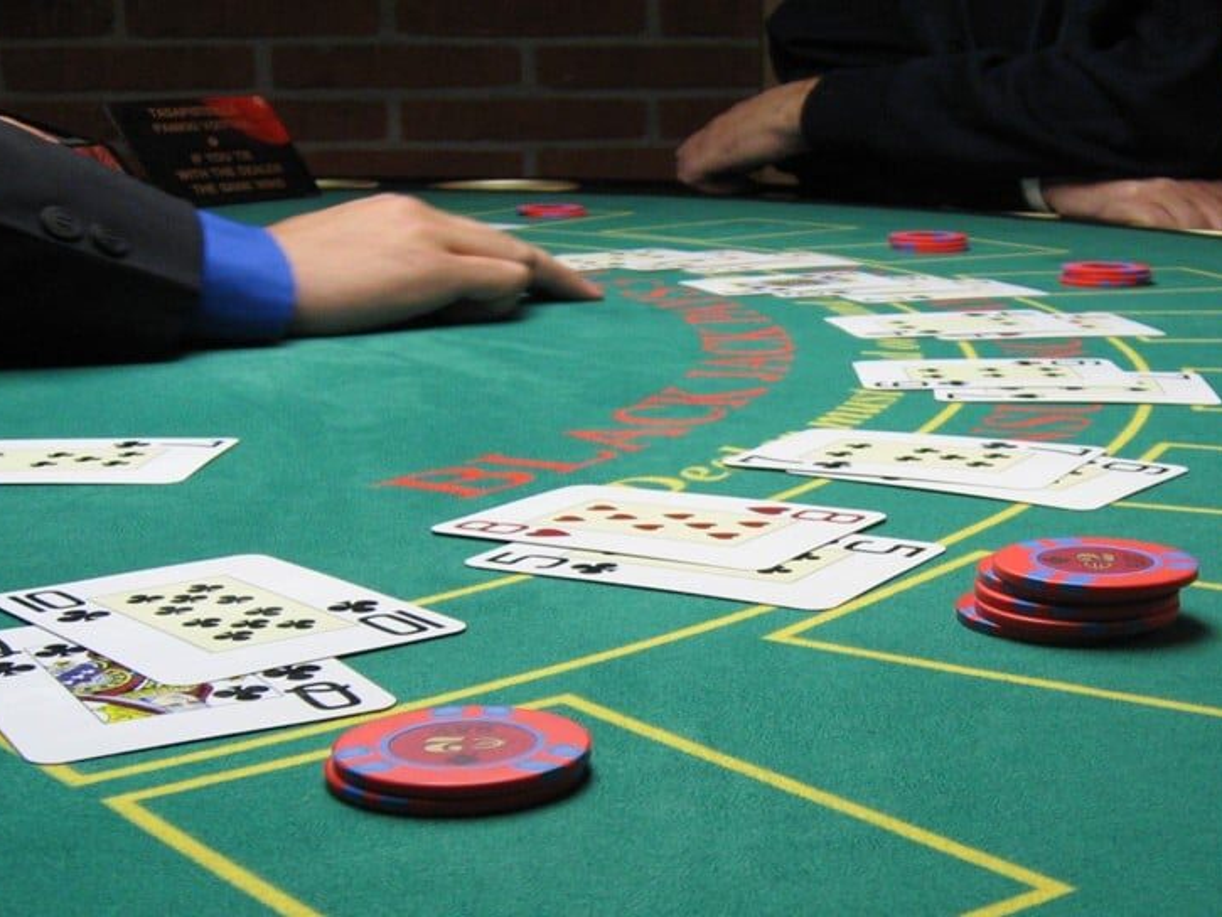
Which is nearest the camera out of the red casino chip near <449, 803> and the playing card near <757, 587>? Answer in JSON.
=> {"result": "red casino chip"}
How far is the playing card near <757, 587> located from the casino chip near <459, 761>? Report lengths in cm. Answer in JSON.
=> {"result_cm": 10.9}
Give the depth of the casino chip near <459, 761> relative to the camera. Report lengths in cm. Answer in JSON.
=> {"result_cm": 45.2}
